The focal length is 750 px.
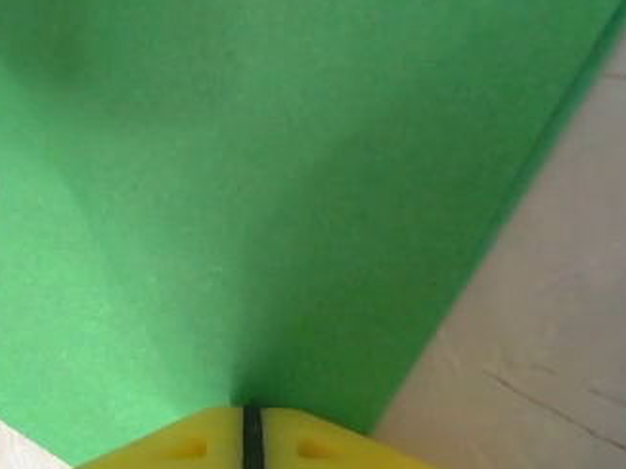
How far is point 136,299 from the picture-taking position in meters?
0.094

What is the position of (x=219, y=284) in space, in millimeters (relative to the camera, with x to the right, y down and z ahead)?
(-11, 6, 86)

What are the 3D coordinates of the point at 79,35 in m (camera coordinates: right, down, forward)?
(-0.025, -0.022, 0.078)

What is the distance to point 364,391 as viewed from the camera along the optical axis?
3.34 inches

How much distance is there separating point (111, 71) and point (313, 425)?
4.5 centimetres

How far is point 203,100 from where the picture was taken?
0.249 feet

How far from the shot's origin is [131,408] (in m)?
0.104

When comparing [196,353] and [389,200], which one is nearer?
[389,200]

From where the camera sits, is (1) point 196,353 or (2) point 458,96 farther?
(1) point 196,353

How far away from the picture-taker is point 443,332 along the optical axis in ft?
0.255

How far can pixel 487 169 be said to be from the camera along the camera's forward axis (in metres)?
0.067

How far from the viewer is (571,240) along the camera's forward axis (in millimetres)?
68

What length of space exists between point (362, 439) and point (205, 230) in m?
0.028

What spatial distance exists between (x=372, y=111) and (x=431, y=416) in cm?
3.4

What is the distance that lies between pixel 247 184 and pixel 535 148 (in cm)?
2.9

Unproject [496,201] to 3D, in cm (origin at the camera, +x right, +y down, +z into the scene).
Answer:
(1.6, -0.3, 6.8)

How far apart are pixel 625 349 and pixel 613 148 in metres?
0.019

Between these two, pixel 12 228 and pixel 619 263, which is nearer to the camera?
pixel 619 263

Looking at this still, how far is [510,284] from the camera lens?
0.237ft

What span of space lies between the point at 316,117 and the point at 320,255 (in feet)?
0.050

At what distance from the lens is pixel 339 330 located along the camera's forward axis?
8.2 centimetres
